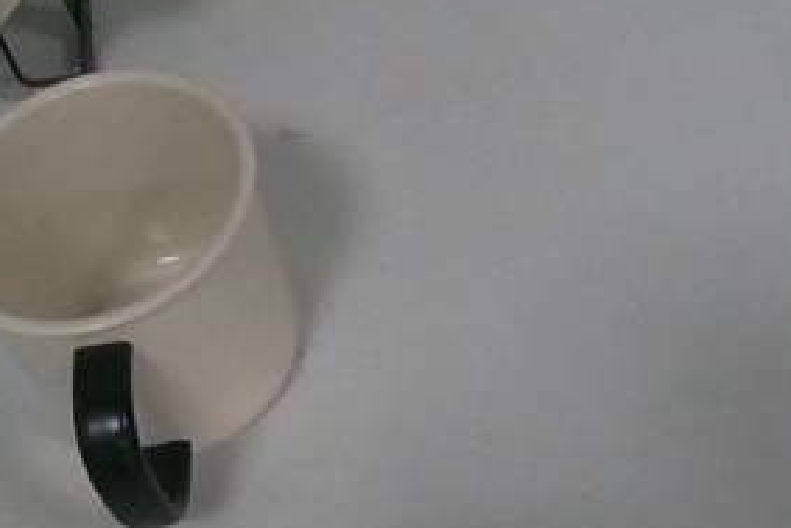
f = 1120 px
Could you tell me the width of the cup? Measure in mm. Reply in plain English. Just about 75 mm.
The length of the cup is what? Measure in mm. Reply in plain English. 118 mm.
